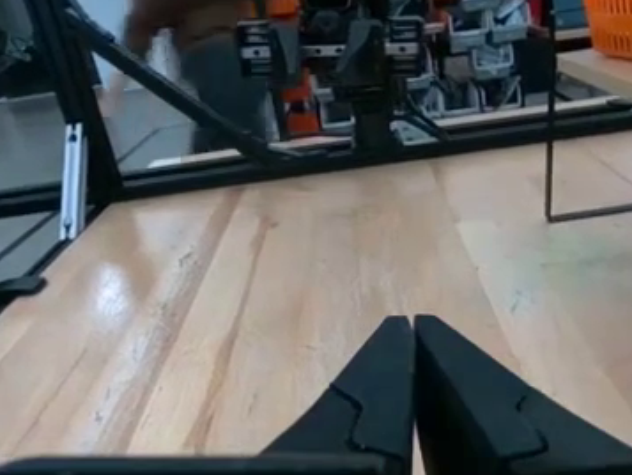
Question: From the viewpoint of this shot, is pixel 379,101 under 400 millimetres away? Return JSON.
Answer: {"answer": false}

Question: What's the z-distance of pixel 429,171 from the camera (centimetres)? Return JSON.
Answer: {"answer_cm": 70}

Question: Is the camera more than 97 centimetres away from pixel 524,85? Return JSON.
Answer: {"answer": true}

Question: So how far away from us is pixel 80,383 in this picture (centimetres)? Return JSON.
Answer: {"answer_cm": 41}

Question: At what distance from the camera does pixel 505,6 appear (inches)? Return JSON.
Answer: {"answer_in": 83}

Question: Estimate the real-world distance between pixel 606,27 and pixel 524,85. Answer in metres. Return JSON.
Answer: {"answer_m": 1.96}

